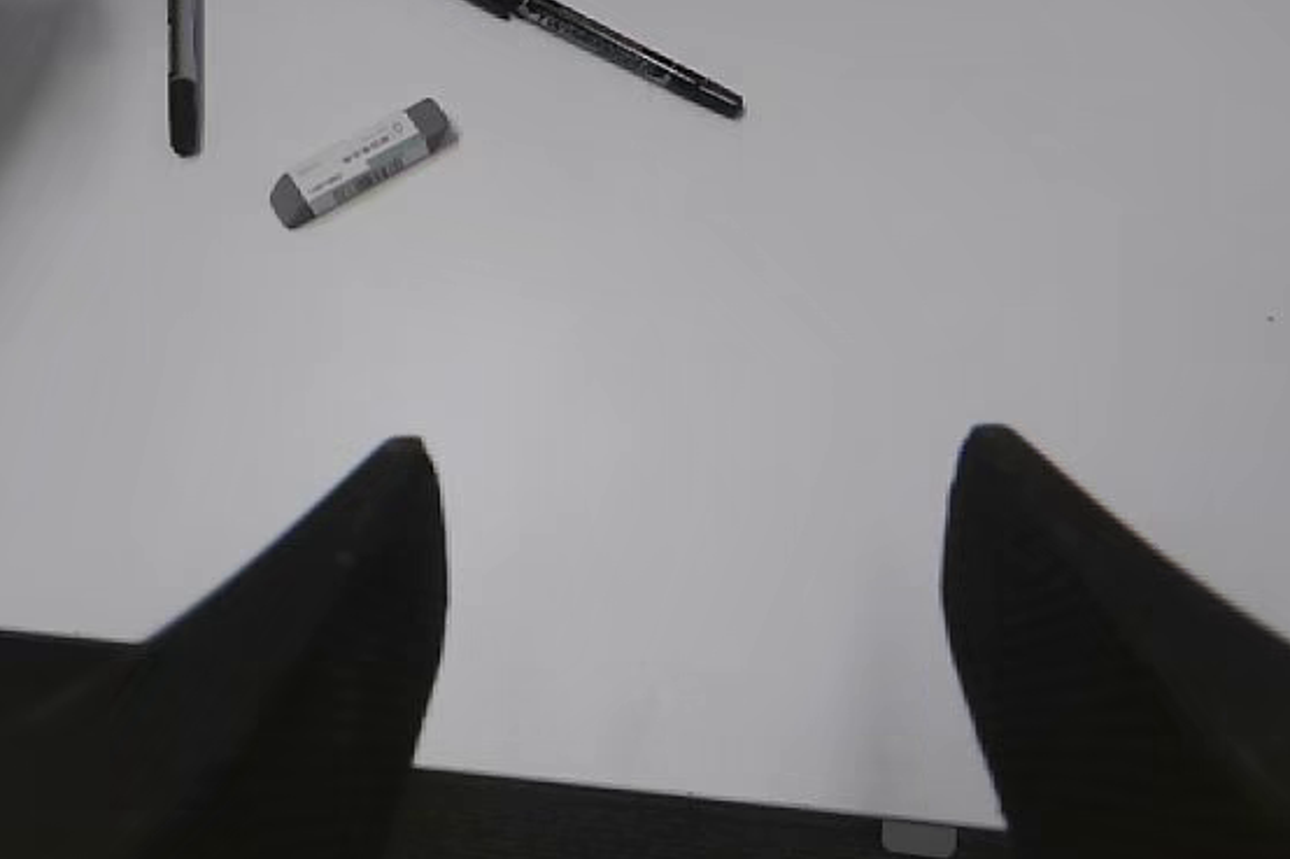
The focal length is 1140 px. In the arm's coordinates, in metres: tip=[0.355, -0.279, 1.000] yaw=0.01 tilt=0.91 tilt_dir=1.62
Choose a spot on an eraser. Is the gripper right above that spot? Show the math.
Eraser: pixel (362, 157)
Spot straight below the gripper: (728, 743)
Error right in the image ≈ -0.118 m
Error up in the image ≈ 0.185 m
Image right, in the arm's axes = (cos(yaw), sin(yaw)) = (cos(0.01), sin(0.01)) = (1.000, 0.010)
Image up, in the arm's axes = (-sin(yaw), cos(yaw)) = (-0.010, 1.000)
Move = error right × image right + error up × image up = -0.118 × (1.000, 0.010) + 0.185 × (-0.010, 1.000) = (-0.120, 0.184) m
Target = tip + move = (0.355, -0.279) + (-0.120, 0.184) = (0.235, -0.095) m
Distance to move = √((-0.120)² + 0.184²) = 0.220 m
Lined up (within 0.02 m)? 0.220 ≥ 0.02, so no
